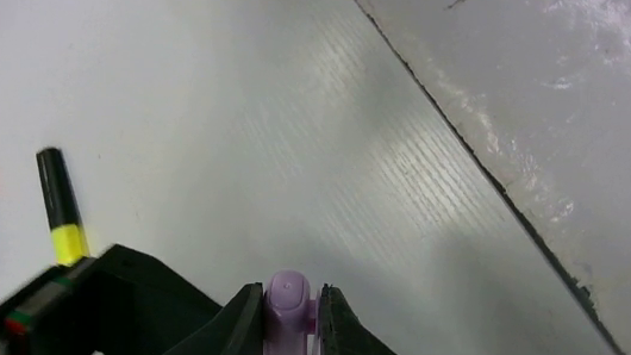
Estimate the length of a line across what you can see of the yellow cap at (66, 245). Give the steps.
Actual size ~ 2.7 cm
Endpoints: (54, 248), (85, 241)
Size in the image = sqrt((85 - 54)**2 + (248 - 241)**2) = 32 px
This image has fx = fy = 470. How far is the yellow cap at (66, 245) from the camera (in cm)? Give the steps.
Distance from the camera = focal length * actual size / size in the image = 470 * 2.7 / 32 = 39.7 cm
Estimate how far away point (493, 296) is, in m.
0.259
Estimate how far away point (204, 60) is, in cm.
33.4
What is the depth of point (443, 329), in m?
0.274
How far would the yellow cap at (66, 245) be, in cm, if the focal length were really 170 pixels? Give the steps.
Distance from the camera = focal length * actual size / size in the image = 170 * 2.7 / 32 = 14.3 cm
